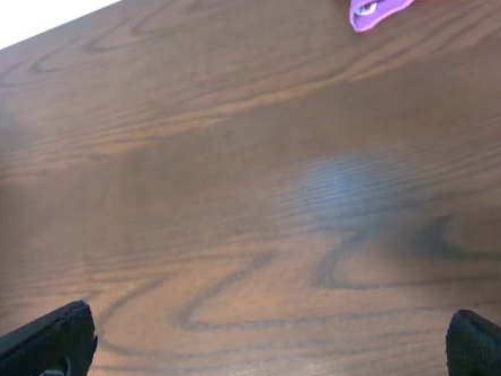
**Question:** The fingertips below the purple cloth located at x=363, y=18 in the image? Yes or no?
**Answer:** yes

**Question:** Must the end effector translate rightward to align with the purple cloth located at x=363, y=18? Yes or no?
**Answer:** yes

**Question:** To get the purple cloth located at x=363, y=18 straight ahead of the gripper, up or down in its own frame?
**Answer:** up

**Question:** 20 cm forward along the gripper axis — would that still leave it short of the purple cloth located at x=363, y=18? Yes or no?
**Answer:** yes

